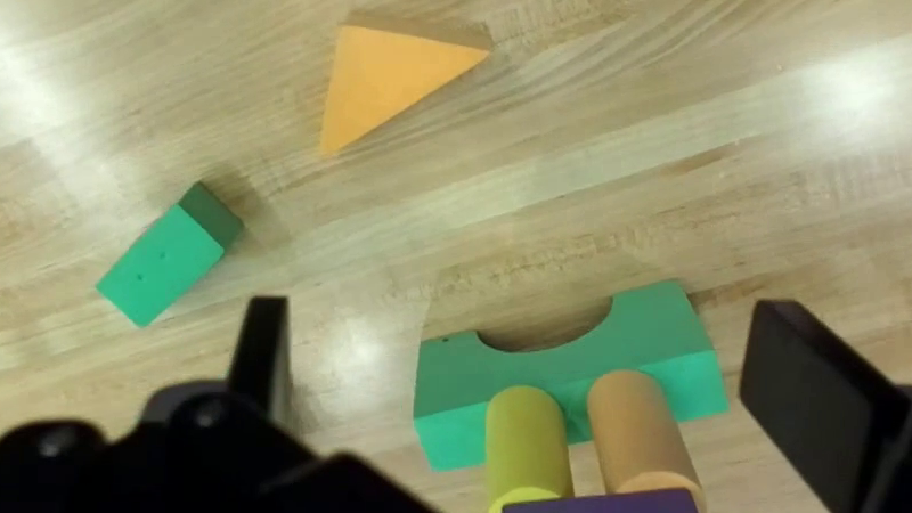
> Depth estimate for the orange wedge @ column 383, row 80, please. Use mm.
402
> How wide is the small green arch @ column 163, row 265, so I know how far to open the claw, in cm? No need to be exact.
4
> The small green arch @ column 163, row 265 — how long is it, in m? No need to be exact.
0.08
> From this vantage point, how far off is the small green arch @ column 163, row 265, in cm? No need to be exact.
46
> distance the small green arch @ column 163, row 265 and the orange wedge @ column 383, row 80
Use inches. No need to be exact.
6
